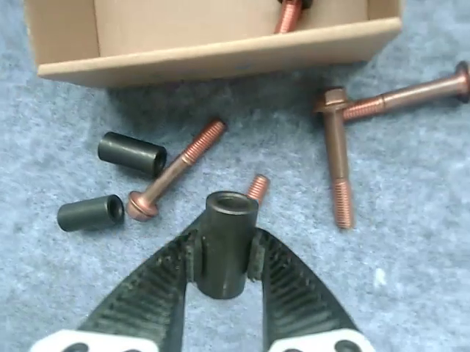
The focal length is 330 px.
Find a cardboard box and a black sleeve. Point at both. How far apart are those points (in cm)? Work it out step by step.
Cardboard box: at (219, 54), depth ~ 13.3 cm
Black sleeve: at (224, 238), depth ~ 11.1 cm
Gap in the image plane ~ 7.0 cm
Depth gap = 13.3 - 11.1 = 2.2 cm
Distance = sqrt(gap in the image plane**2 + depth gap**2) = sqrt(7.0**2 + 2.2**2) = 7.3 cm
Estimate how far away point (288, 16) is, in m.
0.161
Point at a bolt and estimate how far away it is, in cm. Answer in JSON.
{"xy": [287, 14], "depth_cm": 16.1}
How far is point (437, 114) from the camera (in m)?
0.168
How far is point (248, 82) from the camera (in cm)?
18.3
